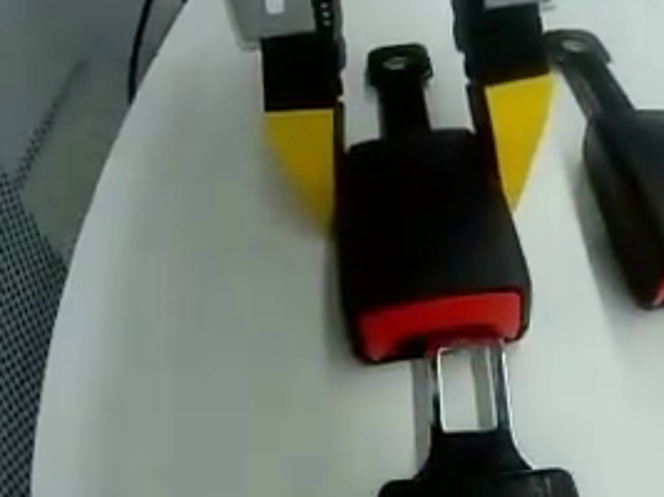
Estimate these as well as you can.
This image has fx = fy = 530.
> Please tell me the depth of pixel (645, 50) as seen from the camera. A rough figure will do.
9 in
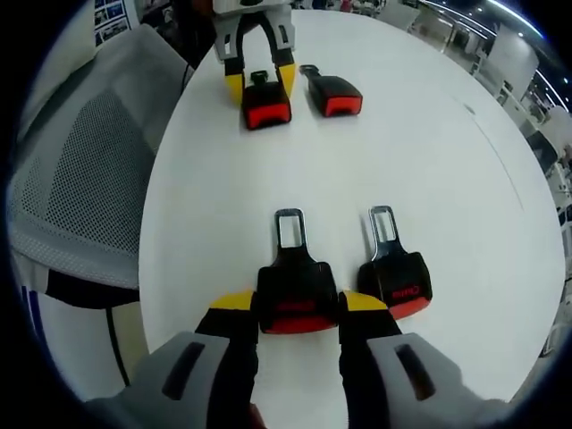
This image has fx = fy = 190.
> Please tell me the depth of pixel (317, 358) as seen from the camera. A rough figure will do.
4 in
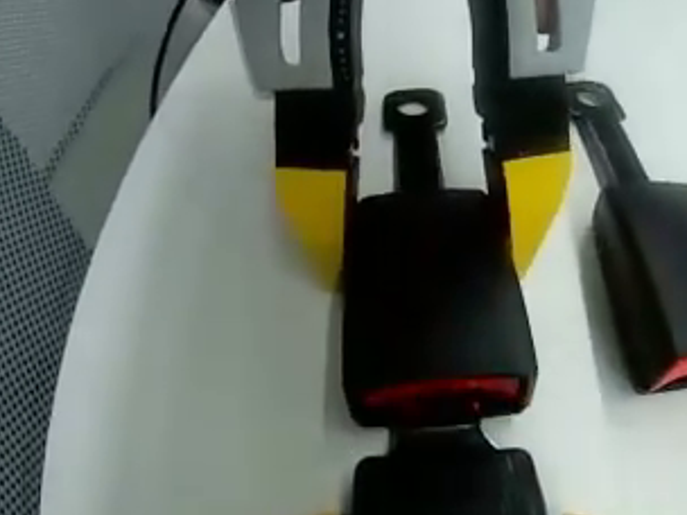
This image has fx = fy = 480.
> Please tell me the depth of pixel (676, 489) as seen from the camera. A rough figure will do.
4 in
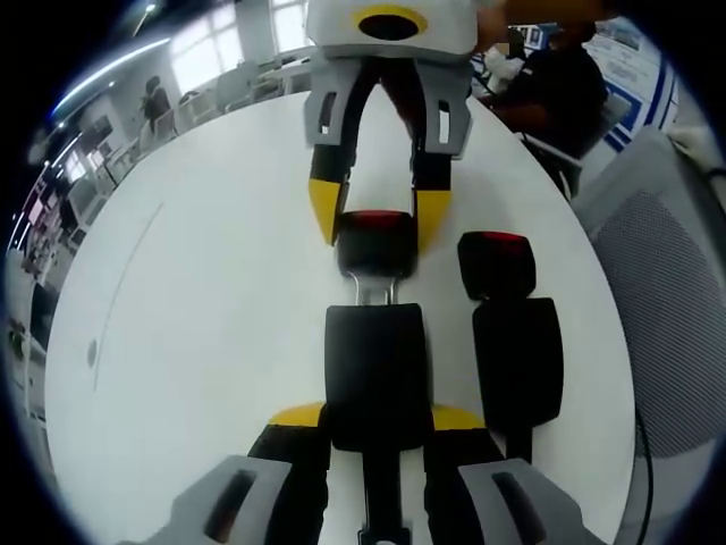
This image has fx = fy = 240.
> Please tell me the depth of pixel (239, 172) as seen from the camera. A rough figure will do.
10 in
